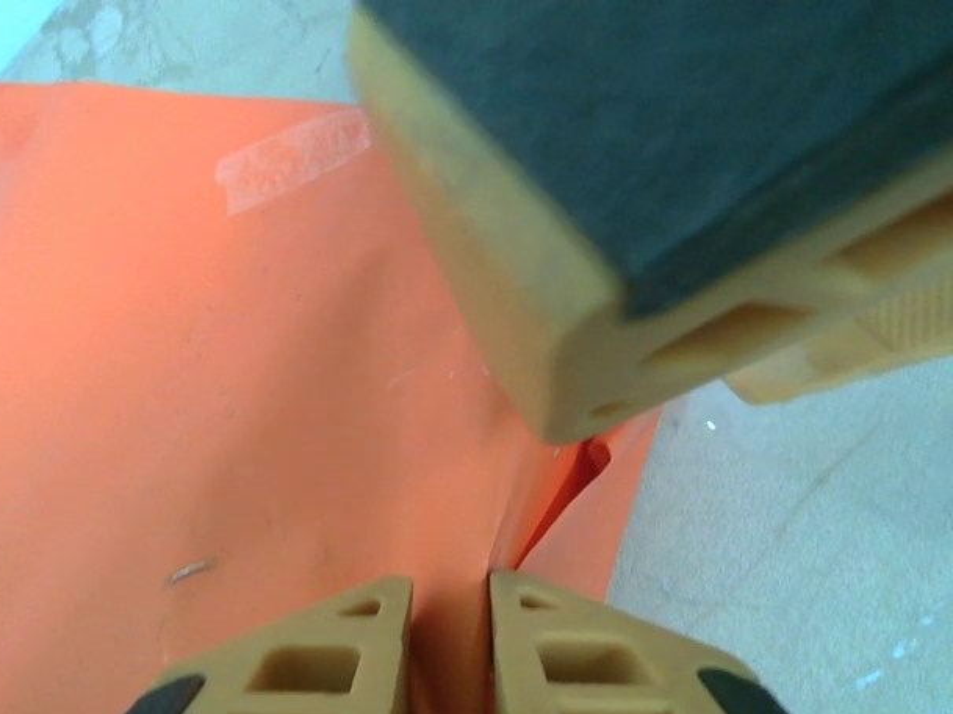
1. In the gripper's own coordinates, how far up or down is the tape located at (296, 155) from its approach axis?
Go 2in up.
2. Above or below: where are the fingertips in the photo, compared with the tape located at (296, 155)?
The fingertips appear below the tape located at (296, 155) in the photo.
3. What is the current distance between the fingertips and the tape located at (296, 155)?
Close to 5in.
